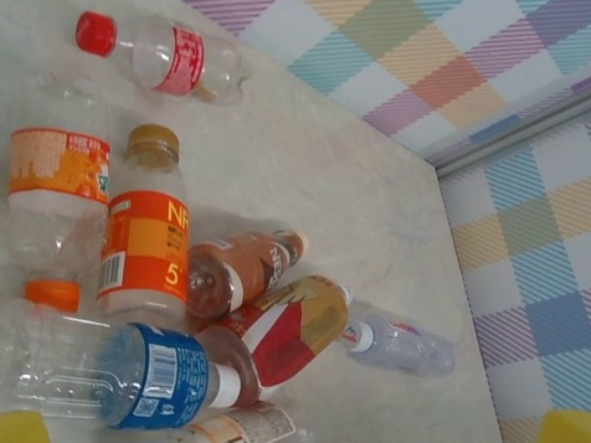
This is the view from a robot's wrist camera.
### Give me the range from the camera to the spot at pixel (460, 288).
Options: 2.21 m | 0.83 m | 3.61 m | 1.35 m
0.83 m

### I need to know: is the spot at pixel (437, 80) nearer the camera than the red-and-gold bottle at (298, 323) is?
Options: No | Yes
No

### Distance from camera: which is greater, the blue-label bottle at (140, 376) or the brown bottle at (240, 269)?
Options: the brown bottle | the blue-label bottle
the brown bottle

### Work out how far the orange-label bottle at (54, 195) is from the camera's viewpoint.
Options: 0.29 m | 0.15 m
0.29 m

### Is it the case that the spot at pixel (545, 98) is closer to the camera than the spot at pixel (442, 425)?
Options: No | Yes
No

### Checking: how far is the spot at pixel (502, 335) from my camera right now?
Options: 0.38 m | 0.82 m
0.82 m

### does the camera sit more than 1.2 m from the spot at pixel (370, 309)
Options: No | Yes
No

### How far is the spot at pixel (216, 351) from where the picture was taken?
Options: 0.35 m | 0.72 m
0.35 m

